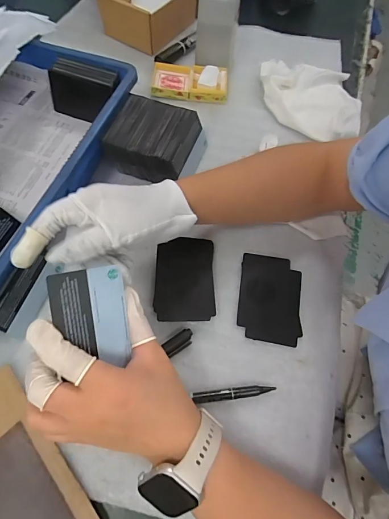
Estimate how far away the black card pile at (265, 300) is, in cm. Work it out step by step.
Endpoints: (269, 256), (269, 343)
Real span ≈ 9.3 cm
Span in pixels = 343 - 256 = 87 px
Focal length ≈ 340 px
Distance from the camera = focal length · real span / span in pixels = 340 · 9.3 / 87 = 36.3 cm
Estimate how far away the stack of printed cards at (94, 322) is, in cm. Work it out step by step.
Endpoints: (114, 265), (114, 365)
Real span ≈ 7.5 cm
Span in pixels = 365 - 265 = 100 px
Distance from the camera = focal length · real span / span in pixels = 340 · 7.5 / 100 = 25.5 cm
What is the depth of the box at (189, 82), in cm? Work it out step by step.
Endpoints: (151, 81), (227, 85)
Real span ≈ 11.1 cm
Span in pixels = √((227 - 151)² + (85 - 81)²) = 76 px
Distance from the camera = focal length · real span / span in pixels = 340 · 11.1 / 76 = 49.7 cm
